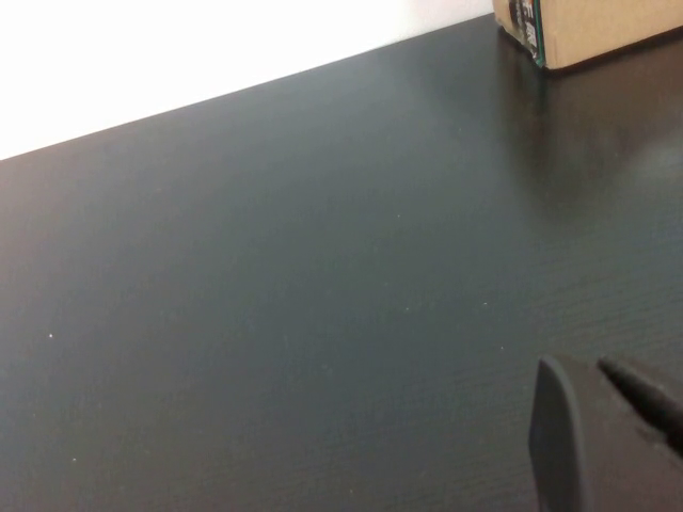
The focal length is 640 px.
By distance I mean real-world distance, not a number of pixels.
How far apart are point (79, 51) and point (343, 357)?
0.397m

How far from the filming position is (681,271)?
292mm

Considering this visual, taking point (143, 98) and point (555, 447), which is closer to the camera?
point (555, 447)

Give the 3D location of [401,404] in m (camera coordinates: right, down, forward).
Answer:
(0.029, 0.063, 0.287)

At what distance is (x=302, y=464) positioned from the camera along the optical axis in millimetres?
280

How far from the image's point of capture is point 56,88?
574 mm

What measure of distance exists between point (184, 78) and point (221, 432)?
373 mm

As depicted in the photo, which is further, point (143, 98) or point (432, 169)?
point (143, 98)

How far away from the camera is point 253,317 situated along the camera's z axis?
355 mm

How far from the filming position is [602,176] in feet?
1.154

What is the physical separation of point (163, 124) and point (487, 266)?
1.177 feet

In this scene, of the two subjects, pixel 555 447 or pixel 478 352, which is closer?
pixel 555 447

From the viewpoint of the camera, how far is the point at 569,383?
0.098m

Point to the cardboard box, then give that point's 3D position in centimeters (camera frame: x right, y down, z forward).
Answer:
(592, 26), at (16.6, -15.6, 42.3)

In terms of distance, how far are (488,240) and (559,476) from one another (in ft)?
0.848

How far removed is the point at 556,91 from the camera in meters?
0.422

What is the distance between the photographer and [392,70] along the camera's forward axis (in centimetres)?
51.4

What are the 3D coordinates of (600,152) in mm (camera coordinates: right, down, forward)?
(148, -64, 366)
